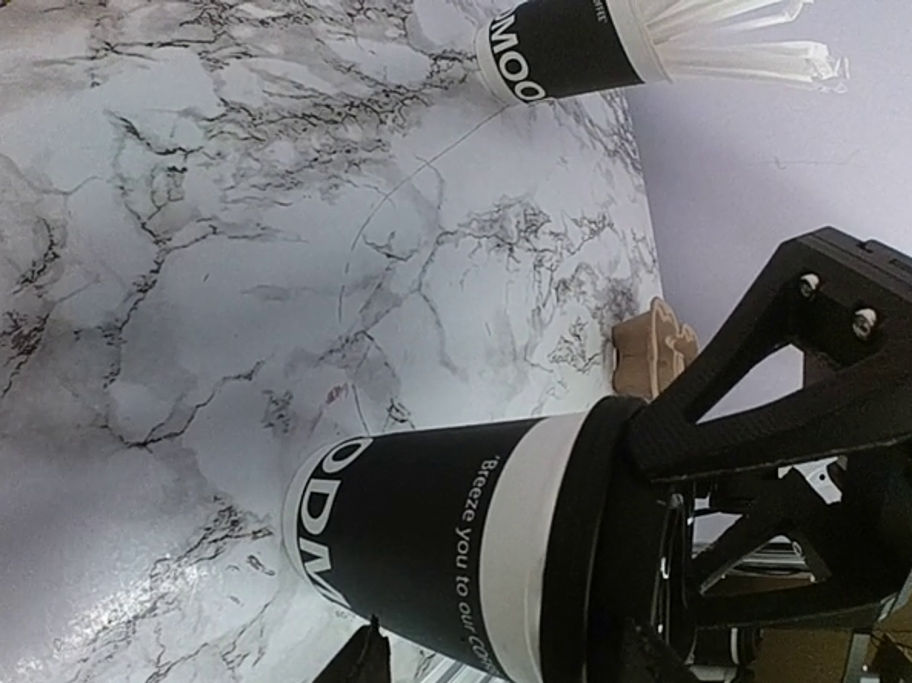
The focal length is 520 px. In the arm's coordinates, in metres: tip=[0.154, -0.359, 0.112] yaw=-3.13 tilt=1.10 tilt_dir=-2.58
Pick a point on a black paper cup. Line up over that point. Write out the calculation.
Black paper cup: at (475, 537)
Spot straight below the gripper: (229, 557)
Gap right in the picture: about 0.012 m
Gap up in the picture: about 0.019 m
Picture right, in the arm's axes = (cos(yaw), sin(yaw)) = (cos(-3.13), sin(-3.13)) = (-1.000, -0.012)
Picture up, in the arm's axes = (-sin(yaw), cos(yaw)) = (0.012, -1.000)
Move = gap right * picture right + gap up * picture up = 0.012 * (-1.000, -0.012) + 0.019 * (0.012, -1.000) = (-0.012, -0.019) m
Goal = tip + move = (0.154, -0.359) + (-0.012, -0.019) = (0.142, -0.378) m
Distance to move = sqrt((-0.012)^2 + (-0.019)^2) = 0.022 m
Lined up before the move (within 0.02 m)? 0.022 >= 0.02, so no
